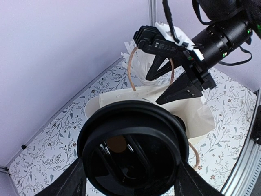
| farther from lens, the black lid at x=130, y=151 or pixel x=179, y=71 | Pixel x=179, y=71. |
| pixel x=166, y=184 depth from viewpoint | 89 mm. |
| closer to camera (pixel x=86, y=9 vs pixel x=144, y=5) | Pixel x=86, y=9. |
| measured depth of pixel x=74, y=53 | 520 mm. |
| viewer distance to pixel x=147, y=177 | 97 mm. |
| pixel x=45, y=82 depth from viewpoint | 481 mm. |
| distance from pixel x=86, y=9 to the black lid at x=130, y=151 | 533 mm. |
